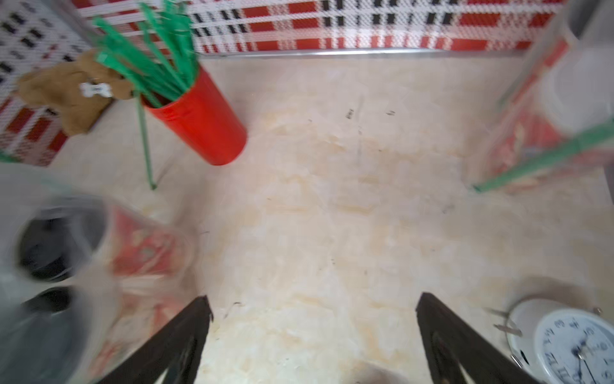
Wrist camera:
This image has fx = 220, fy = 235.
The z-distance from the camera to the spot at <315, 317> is 30.8 cm.
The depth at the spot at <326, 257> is 33.7 cm.
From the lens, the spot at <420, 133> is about 38.7 cm away.
